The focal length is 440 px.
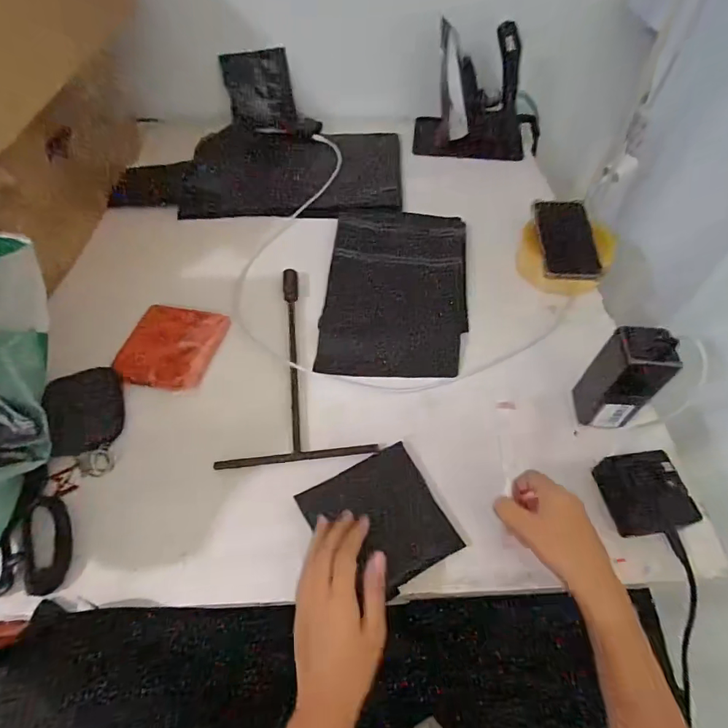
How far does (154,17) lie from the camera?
81.6 cm

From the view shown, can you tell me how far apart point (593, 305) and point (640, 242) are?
0.293 m

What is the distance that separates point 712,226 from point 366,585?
75.3 centimetres

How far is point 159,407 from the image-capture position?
529mm

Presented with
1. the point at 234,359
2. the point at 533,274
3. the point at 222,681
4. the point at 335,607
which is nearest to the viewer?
the point at 335,607

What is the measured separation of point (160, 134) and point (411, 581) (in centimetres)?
92.8

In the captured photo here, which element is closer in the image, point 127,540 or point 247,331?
point 127,540

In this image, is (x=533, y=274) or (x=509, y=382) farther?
(x=533, y=274)

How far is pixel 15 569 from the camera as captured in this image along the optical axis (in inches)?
16.58

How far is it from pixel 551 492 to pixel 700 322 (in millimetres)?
499

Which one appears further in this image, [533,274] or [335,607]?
[533,274]

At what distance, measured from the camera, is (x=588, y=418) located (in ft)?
1.608

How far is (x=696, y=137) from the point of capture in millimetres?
702

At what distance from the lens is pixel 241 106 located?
905mm

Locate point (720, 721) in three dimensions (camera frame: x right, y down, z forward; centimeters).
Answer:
(49.4, 49.5, 61.1)

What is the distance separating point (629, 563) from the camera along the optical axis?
437 millimetres

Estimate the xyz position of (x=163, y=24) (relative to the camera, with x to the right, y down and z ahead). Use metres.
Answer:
(-0.377, -0.637, 0.830)

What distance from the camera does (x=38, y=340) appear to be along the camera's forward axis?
0.447 m

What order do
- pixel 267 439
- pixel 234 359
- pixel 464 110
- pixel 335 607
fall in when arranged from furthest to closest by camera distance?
pixel 464 110 → pixel 234 359 → pixel 267 439 → pixel 335 607

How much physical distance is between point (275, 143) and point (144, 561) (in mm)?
753

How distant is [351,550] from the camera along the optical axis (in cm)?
38.1

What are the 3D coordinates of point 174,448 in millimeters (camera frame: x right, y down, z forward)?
(-216, 96, 503)

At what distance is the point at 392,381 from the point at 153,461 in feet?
0.966
